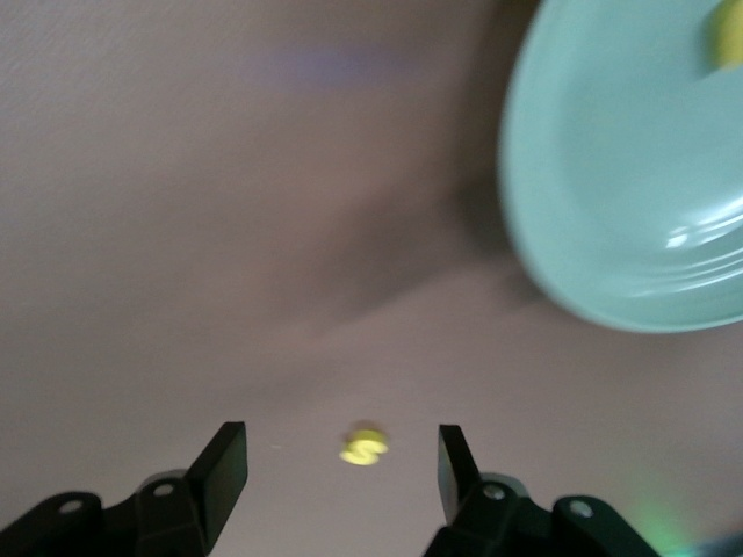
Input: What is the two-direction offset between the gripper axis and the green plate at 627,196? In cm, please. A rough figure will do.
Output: Right 12cm, then up 9cm.
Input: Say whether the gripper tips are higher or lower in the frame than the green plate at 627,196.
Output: Lower.
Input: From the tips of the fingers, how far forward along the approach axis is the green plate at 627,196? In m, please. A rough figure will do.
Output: 0.04m.
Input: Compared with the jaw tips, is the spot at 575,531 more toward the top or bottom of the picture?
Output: Bottom.
